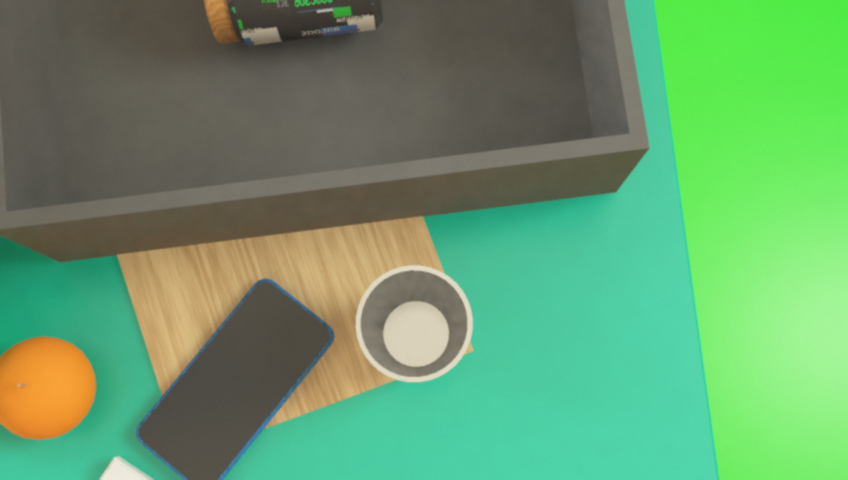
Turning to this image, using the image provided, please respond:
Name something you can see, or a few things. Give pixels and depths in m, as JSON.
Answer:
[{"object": "cup", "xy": [414, 323], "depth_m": 0.732}]

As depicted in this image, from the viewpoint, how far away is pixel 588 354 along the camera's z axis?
733 mm

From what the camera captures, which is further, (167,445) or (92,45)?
(92,45)

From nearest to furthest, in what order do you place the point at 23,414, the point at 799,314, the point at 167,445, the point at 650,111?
the point at 23,414 → the point at 167,445 → the point at 650,111 → the point at 799,314

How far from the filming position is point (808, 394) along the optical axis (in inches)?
63.32

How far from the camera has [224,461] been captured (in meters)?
0.713

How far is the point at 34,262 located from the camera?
0.749 m

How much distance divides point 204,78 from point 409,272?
228 millimetres

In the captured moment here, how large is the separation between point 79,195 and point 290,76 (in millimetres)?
174

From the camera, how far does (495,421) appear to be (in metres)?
0.726

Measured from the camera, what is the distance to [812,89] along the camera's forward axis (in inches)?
66.74

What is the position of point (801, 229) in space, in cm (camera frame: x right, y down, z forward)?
(59.4, -1.7, 165.4)

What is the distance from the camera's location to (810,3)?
67.77 inches

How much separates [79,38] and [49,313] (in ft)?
0.668

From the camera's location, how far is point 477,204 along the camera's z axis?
0.734 meters

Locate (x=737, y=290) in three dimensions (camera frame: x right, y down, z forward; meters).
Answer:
(0.488, 0.079, 1.638)

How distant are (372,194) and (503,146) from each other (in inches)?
5.33

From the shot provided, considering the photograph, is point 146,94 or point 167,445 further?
point 146,94
